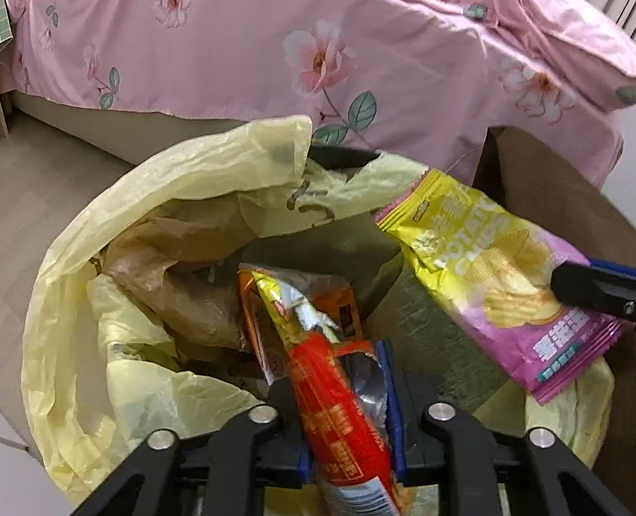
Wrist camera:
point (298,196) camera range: 18 centimetres
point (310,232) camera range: 21 centimetres
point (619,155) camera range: 33 centimetres
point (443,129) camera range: 41 centimetres
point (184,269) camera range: 13 centimetres
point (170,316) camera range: 11 centimetres
